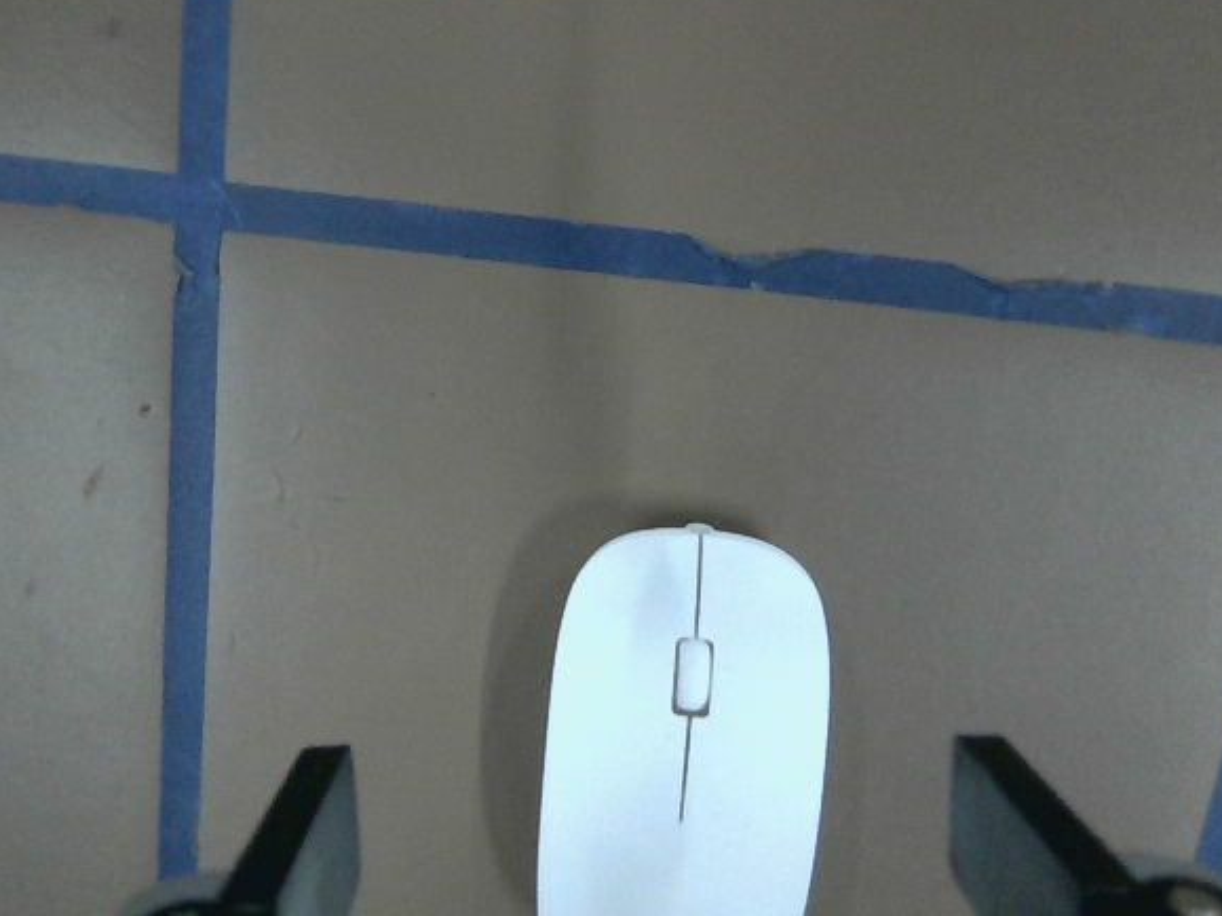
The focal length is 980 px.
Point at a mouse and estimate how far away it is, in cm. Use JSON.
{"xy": [689, 672], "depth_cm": 19.8}
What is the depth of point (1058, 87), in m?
0.192
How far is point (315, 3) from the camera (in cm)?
19.7
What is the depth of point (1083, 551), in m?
0.209
